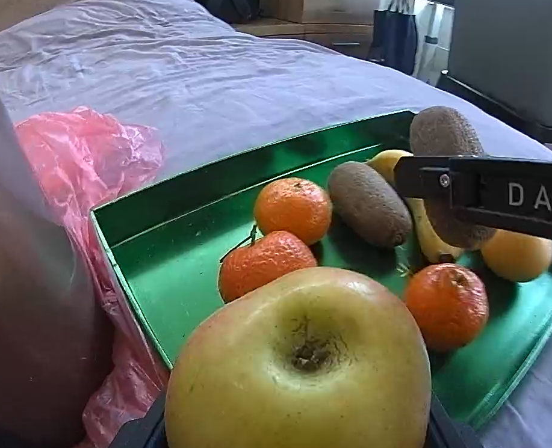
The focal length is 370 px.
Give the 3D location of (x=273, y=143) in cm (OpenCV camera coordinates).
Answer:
(-0.2, -6.0, 27.1)

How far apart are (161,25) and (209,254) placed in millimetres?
1064

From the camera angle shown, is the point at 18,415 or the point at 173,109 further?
the point at 173,109

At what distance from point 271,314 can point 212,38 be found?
760mm

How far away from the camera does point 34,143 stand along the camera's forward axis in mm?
230

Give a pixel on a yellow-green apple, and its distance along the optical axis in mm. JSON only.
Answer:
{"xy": [298, 412], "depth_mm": 62}

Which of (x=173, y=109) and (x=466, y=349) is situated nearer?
(x=466, y=349)

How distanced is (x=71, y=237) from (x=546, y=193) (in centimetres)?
19.6

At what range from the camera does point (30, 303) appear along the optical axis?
0.110 metres

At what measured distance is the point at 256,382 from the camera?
0.219ft

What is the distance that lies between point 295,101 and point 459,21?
877 mm

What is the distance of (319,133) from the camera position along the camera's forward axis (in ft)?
0.955

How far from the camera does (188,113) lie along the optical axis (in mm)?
370

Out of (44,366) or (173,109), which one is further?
(173,109)

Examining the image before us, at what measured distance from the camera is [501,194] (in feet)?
0.264

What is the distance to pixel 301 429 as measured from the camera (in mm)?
60

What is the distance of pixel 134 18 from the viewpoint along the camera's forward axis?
996mm

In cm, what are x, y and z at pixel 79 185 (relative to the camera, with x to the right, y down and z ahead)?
(-13.6, -3.2, 23.2)
